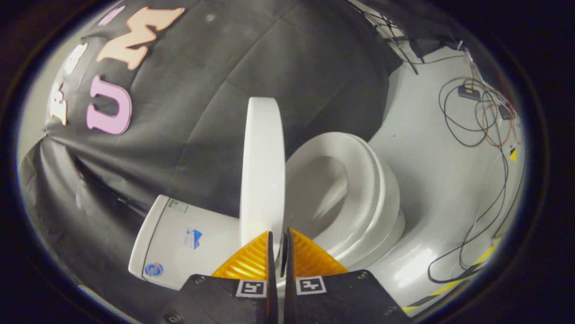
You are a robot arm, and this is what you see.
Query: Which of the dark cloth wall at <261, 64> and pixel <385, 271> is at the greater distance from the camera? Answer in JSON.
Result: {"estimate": "dark cloth wall at <261, 64>"}
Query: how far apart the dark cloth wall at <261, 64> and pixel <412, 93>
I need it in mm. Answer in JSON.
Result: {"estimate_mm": 654}
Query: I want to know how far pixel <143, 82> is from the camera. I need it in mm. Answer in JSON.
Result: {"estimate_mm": 447}
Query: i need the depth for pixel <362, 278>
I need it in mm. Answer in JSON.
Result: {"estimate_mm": 63}
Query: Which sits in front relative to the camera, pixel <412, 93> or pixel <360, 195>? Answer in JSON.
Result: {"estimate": "pixel <360, 195>"}
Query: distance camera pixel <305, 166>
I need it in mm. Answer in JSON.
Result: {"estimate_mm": 427}
